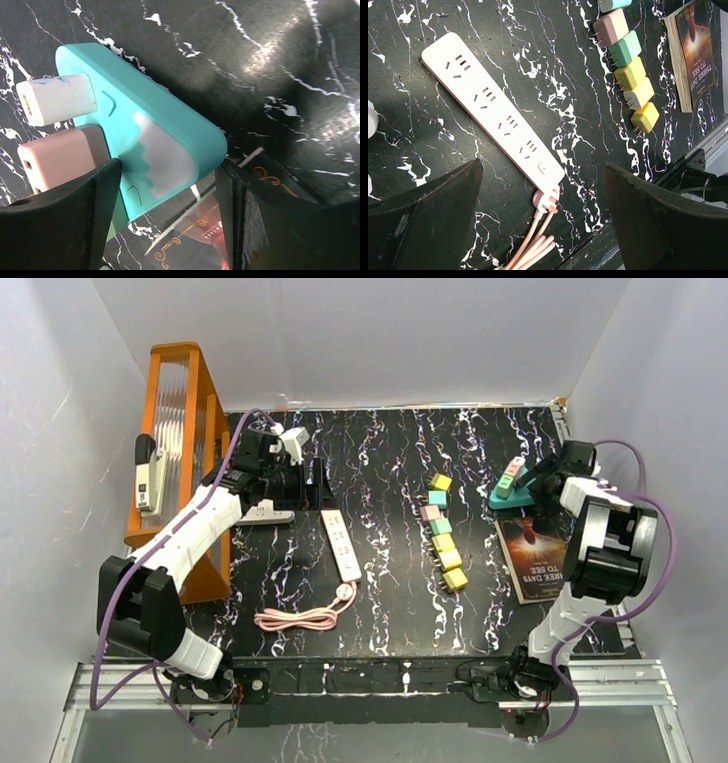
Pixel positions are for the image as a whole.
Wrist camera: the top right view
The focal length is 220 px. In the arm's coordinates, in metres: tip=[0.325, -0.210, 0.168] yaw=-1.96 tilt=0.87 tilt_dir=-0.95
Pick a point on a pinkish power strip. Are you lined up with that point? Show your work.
Pinkish power strip: pixel (491, 109)
Spot straight below the gripper: (479, 134)
Error right in the picture ≈ 0.008 m
Error up in the picture ≈ 0.031 m
Picture right, in the arm's axes = (cos(yaw), sin(yaw)) = (cos(-1.96), sin(-1.96)) = (-0.379, -0.925)
Picture up, in the arm's axes = (-sin(yaw), cos(yaw)) = (0.925, -0.379)
Move = error right × picture right + error up × picture up = 0.008 × (-0.379, -0.925) + 0.031 × (0.925, -0.379) = (0.026, -0.019) m
Goal = tip + move = (0.325, -0.210) + (0.026, -0.019) = (0.351, -0.229) m
Length of the move = √(0.026² + (-0.019)²) = 0.032 m
Lined up (within 0.02 m)? 0.032 ≥ 0.02, so no
